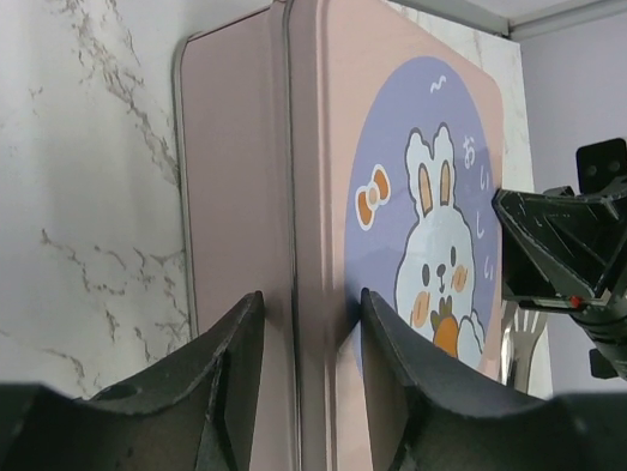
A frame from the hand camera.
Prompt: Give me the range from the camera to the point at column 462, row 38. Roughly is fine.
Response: About 0.44 m.

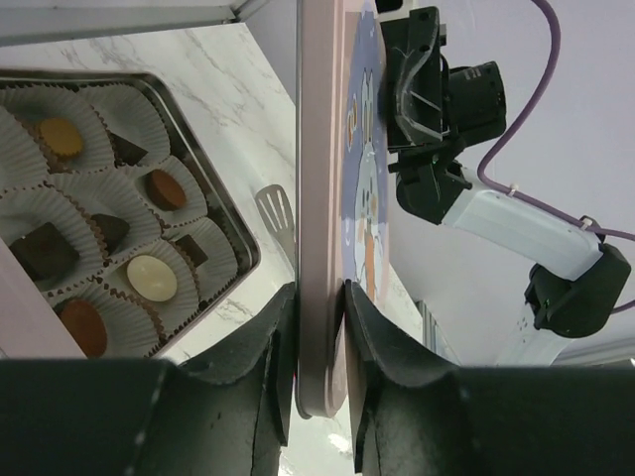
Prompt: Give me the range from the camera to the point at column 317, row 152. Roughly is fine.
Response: About 0.12 m.

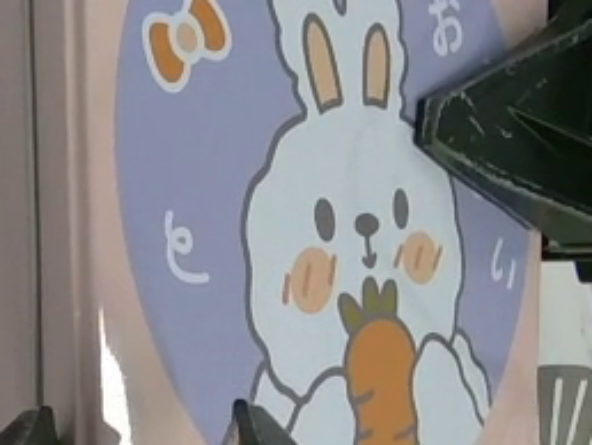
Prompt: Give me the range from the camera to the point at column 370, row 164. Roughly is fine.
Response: About 0.22 m.

